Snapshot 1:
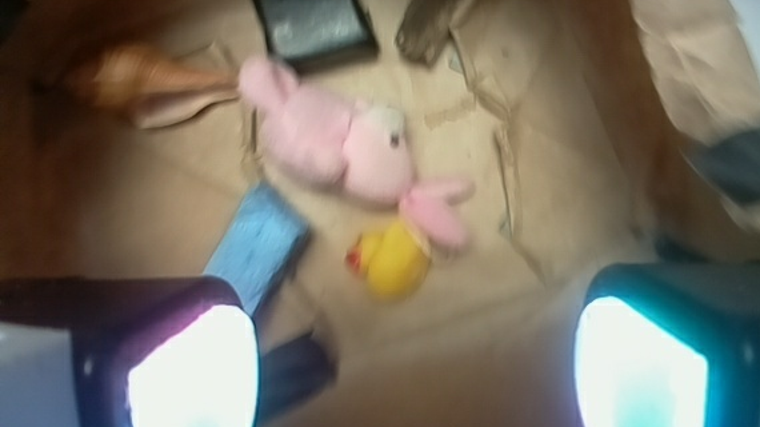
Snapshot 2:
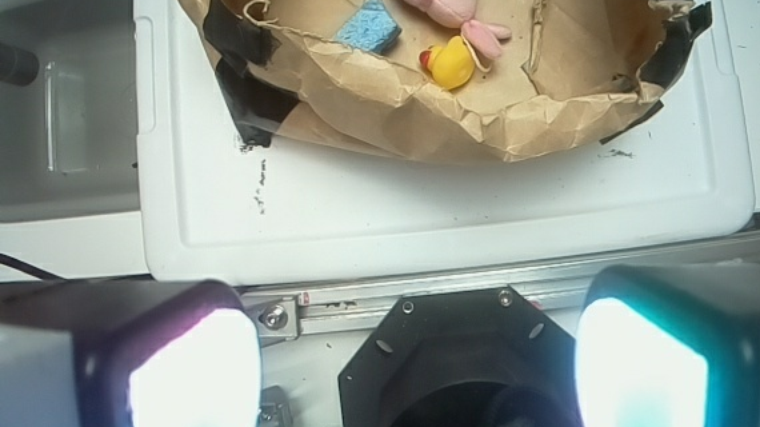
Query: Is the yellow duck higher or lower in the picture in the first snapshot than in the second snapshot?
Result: lower
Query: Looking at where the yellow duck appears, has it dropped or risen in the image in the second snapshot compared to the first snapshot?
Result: risen
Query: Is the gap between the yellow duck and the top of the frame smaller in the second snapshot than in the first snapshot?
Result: yes
